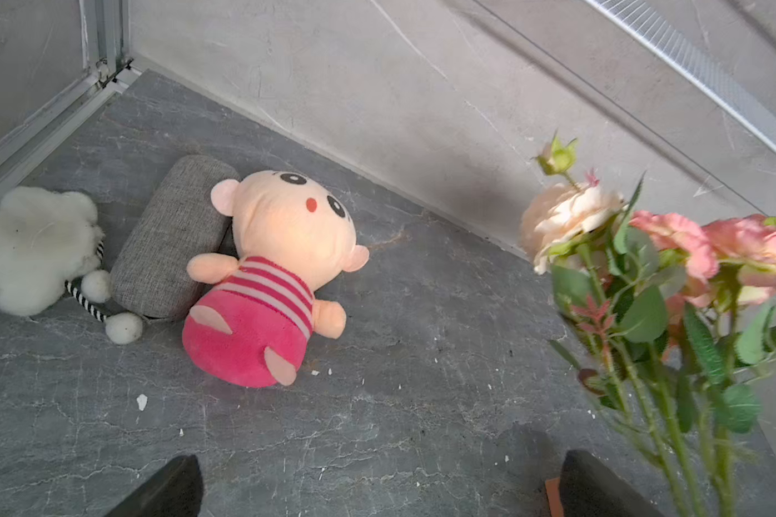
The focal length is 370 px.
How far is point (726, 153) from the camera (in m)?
0.481
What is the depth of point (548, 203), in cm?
28.4
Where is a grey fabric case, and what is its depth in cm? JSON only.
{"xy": [173, 239], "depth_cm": 30.0}
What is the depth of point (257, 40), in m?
0.435
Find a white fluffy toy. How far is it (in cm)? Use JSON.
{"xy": [30, 249], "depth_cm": 25.2}
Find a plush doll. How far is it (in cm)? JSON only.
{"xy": [274, 274], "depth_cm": 28.7}
